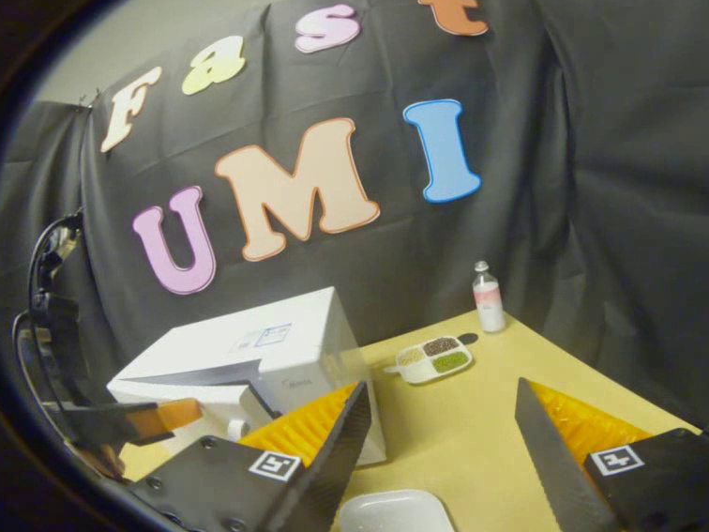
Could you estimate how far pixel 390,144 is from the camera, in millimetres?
It's roughly 658 millimetres from the lens.
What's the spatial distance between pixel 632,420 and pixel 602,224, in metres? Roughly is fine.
It comes to 0.61 metres.
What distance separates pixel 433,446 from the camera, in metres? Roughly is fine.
About 0.38 metres.
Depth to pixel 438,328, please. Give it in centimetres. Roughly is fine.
Somewhere near 75 centimetres.
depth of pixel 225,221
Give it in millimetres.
707 millimetres or so.
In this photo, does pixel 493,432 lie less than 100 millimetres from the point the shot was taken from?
no
